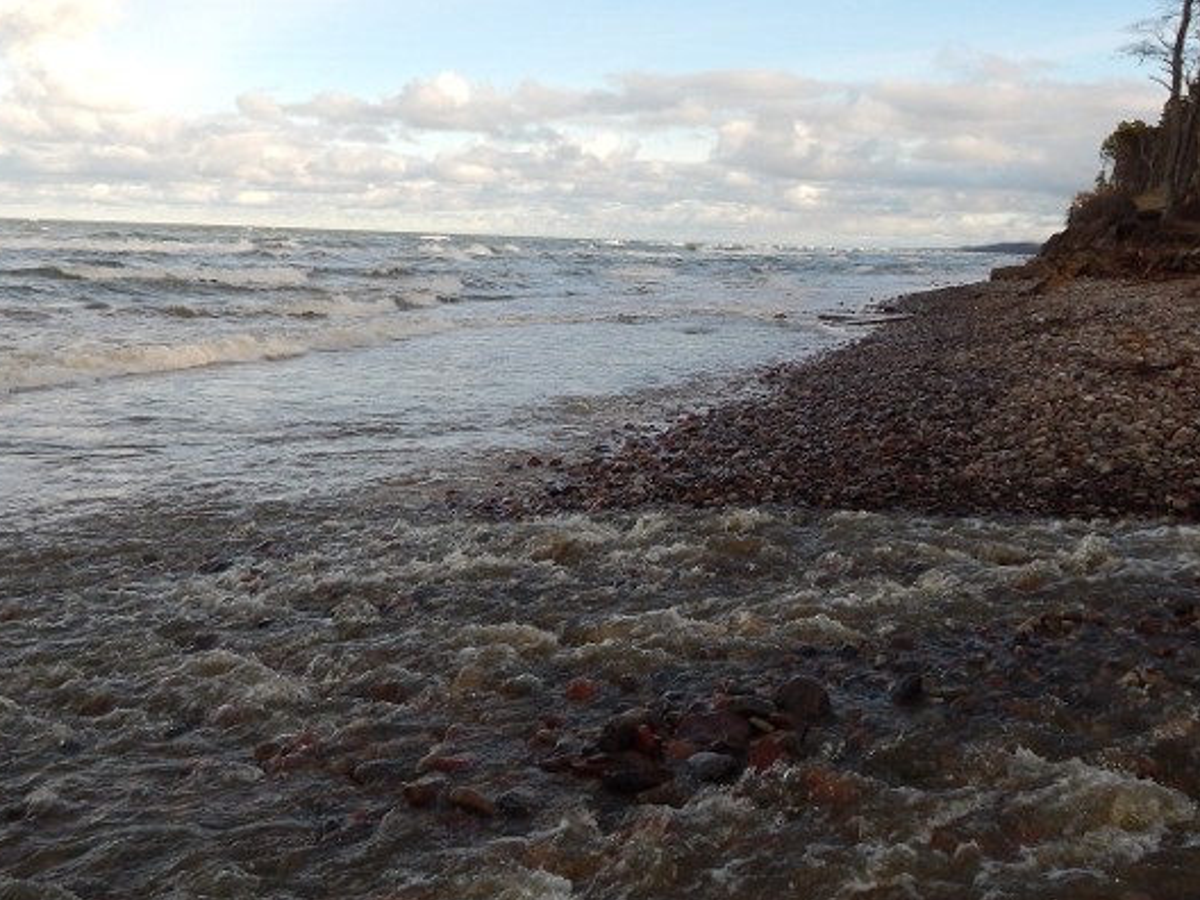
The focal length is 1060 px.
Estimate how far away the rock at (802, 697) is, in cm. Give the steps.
Edge pixels: (772, 700), (830, 700)
Actual size: about 28.3 cm
Apparent size = 830 - 772 = 58 px
Distance = focal length * actual size / apparent size = 1060 * 28.3 / 58 = 517.2 cm
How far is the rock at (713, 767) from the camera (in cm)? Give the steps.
Edge pixels: (684, 767), (743, 767)
Actual size: about 26.2 cm
Apparent size = 743 - 684 = 59 px
Distance = focal length * actual size / apparent size = 1060 * 26.2 / 59 = 470.7 cm
